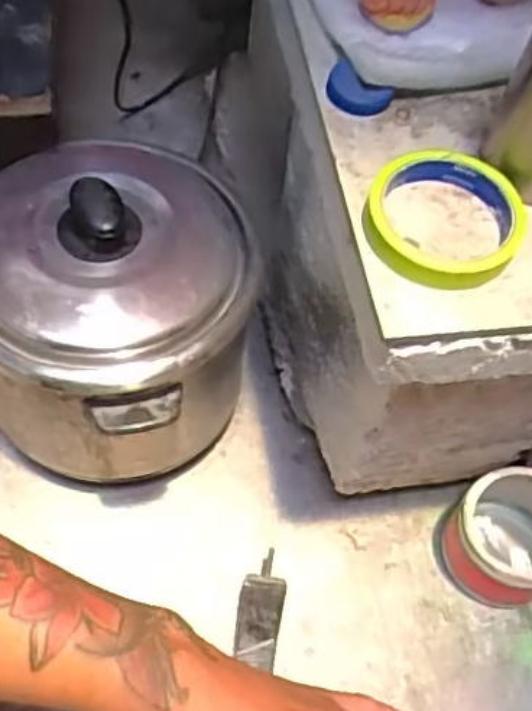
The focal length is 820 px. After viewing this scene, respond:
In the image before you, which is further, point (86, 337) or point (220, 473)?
point (220, 473)

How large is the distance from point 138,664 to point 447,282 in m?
0.297

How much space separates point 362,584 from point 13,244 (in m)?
0.415

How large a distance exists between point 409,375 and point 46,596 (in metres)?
0.284

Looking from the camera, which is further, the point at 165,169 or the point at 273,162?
the point at 273,162

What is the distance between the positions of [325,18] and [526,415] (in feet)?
1.088

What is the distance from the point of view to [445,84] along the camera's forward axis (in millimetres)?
574

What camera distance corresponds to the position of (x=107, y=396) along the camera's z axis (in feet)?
1.962

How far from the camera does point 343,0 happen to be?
1.964ft

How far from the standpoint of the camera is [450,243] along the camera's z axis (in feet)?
1.685

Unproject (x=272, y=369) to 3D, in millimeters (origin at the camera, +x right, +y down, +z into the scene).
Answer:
(6, 15, 845)

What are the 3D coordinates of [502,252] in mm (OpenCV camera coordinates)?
(139, -60, 499)

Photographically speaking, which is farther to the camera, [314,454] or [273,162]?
[273,162]

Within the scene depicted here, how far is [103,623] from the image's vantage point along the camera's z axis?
300 mm

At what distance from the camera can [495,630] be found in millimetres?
715

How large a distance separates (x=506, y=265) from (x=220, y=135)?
0.574 metres

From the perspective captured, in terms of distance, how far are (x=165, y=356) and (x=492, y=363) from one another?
23.2 cm

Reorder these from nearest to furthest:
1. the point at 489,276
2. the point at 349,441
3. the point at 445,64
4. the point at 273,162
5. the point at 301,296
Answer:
the point at 489,276
the point at 445,64
the point at 349,441
the point at 301,296
the point at 273,162

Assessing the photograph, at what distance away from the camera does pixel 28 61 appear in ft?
2.135

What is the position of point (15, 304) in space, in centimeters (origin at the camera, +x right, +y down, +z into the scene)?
(-18.7, -3.8, 60.6)

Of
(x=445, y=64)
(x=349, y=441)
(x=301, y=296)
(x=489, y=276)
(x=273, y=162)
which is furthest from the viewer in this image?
(x=273, y=162)

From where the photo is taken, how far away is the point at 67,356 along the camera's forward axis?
596 millimetres

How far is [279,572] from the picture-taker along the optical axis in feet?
2.390
